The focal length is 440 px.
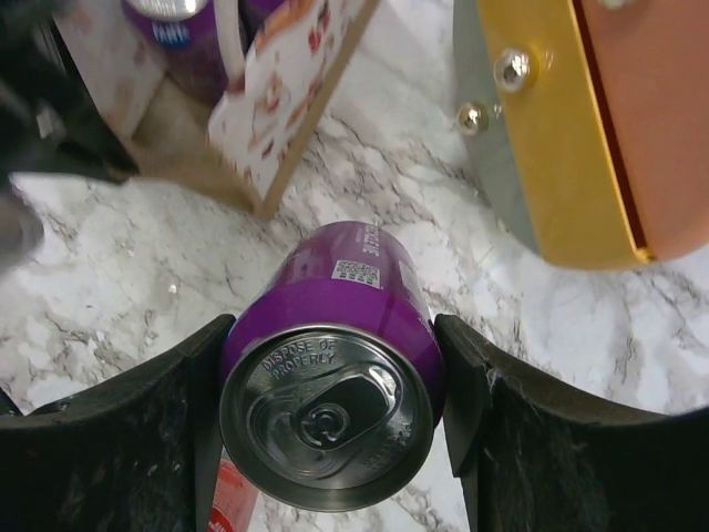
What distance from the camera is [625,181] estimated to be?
19.7 cm

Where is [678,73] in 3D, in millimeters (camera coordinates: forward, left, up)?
(155, -116, 70)

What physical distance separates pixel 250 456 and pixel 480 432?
0.058 m

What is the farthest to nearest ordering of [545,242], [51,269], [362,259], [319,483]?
[51,269], [545,242], [362,259], [319,483]

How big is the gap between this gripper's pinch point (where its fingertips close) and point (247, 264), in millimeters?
220

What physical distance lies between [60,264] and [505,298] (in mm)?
362

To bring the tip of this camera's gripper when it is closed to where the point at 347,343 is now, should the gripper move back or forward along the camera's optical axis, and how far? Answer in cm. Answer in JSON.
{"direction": "back", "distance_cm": 4.5}

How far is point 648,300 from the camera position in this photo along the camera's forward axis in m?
0.377

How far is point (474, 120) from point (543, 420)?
0.273m

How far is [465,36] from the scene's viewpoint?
302 millimetres

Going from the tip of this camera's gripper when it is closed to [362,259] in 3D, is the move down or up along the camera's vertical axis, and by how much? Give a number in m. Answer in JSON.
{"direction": "up", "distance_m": 0.021}

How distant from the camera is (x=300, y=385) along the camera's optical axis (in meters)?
0.106

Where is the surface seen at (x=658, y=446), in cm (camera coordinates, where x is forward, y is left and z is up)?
(4.5, -3.2, -1.9)

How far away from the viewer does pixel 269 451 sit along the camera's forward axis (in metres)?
0.111

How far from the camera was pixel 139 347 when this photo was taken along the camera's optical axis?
13.59 inches

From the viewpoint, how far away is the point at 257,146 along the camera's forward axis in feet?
0.810

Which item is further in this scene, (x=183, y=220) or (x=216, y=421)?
(x=183, y=220)

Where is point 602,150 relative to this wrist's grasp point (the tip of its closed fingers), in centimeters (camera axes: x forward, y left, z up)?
(4.7, -11.8, 7.2)

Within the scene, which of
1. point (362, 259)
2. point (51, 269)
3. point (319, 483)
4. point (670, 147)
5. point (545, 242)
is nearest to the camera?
point (319, 483)

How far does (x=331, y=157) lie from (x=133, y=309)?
0.200 m

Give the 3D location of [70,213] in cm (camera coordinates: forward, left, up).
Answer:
(34.3, 22.7, 4.3)

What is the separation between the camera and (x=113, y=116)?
10.90 inches

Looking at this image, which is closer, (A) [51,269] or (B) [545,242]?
(B) [545,242]

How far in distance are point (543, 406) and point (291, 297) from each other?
0.064 meters

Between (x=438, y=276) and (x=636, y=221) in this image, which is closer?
(x=636, y=221)

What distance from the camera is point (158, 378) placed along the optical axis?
0.089 meters

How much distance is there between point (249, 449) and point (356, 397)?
32 millimetres
